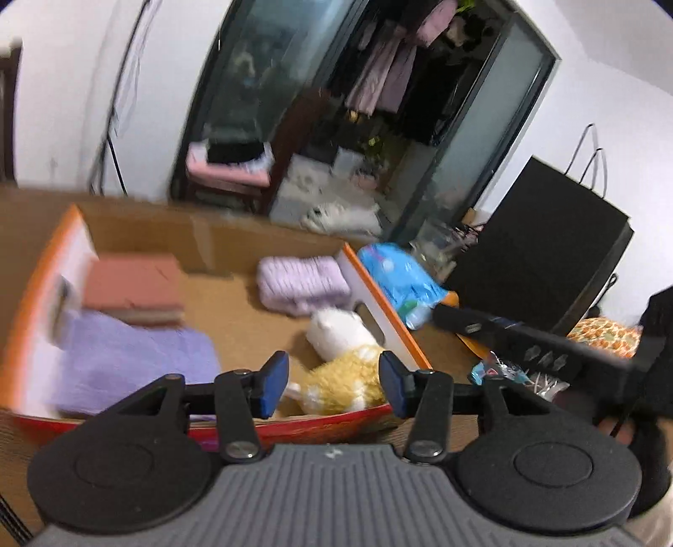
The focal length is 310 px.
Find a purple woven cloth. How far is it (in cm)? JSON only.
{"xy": [293, 285], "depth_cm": 33.3}
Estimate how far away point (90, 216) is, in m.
0.235
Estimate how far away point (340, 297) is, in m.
0.353
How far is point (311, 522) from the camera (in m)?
0.040
